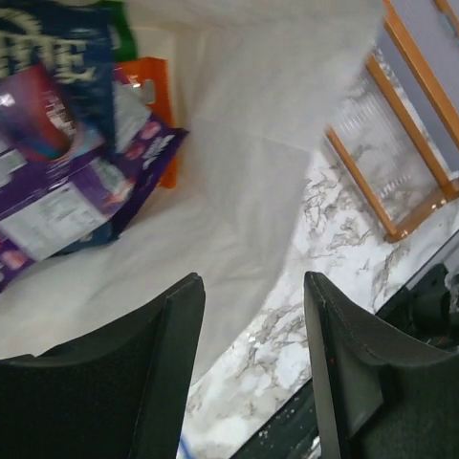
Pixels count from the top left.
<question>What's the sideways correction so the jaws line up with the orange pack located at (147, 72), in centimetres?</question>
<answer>10.4 centimetres to the left</answer>
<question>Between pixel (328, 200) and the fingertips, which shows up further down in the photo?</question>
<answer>The fingertips</answer>
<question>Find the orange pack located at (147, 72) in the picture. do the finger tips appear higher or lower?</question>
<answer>Lower</answer>
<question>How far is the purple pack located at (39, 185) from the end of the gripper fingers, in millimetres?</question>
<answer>Approximately 212 millimetres</answer>
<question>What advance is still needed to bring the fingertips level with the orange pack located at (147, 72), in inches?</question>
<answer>Approximately 10.0 inches</answer>
